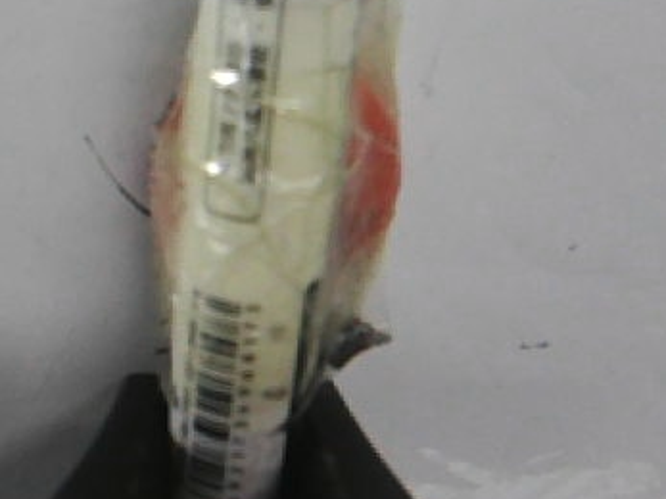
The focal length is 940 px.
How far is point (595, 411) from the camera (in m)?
0.13
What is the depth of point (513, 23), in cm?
11.3
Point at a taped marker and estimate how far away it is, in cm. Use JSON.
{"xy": [261, 219], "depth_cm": 9.1}
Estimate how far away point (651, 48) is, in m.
0.12
